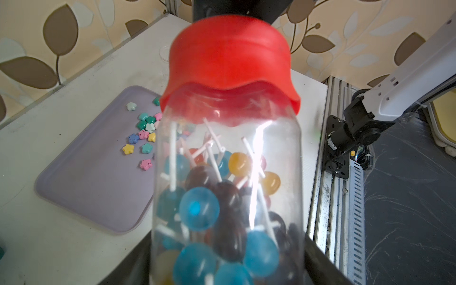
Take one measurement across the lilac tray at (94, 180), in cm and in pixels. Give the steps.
Real size ~ 31.8 cm
Edges: (81, 216), (143, 88)
Apparent size = sqrt((143 - 81)**2 + (216 - 88)**2) = 142 px
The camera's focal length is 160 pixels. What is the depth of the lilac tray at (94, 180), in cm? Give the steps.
Distance = focal length * real size / apparent size = 160 * 31.8 / 142 = 35.8 cm
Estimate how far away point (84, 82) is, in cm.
44.2
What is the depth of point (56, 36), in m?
0.400
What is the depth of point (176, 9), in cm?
69.7
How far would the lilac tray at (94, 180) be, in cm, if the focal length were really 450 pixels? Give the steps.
Distance = focal length * real size / apparent size = 450 * 31.8 / 142 = 100.8 cm
